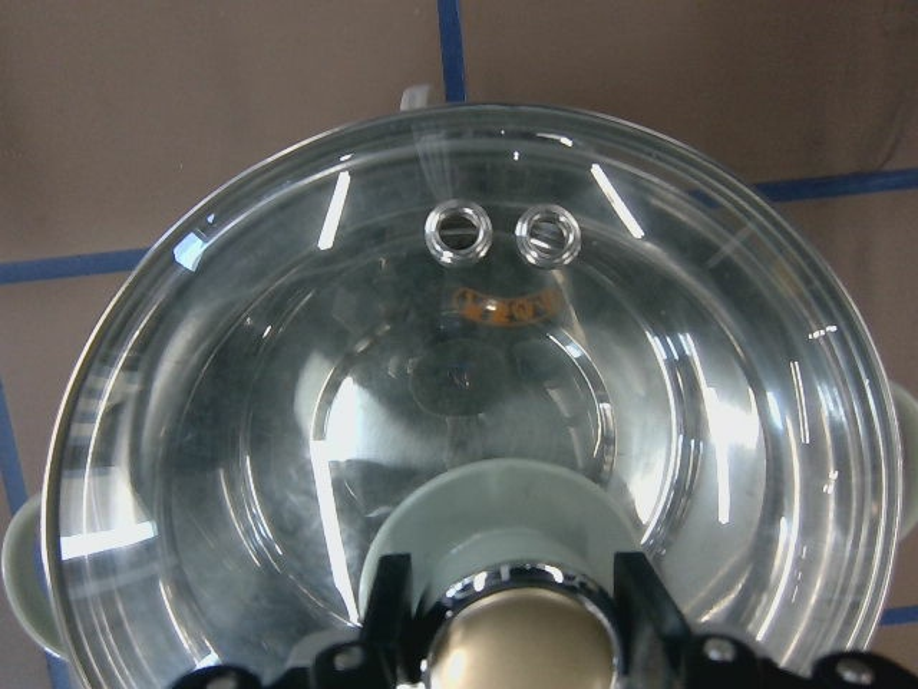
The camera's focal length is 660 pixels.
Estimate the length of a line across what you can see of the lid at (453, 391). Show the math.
Physical size ≈ 23.1 cm
Edges: (64, 402), (884, 380)
Size in pixels = √((884 - 64)² + (402 - 380)²) = 820 px
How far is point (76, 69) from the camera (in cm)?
29.8
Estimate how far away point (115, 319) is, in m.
0.179
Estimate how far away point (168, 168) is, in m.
0.307
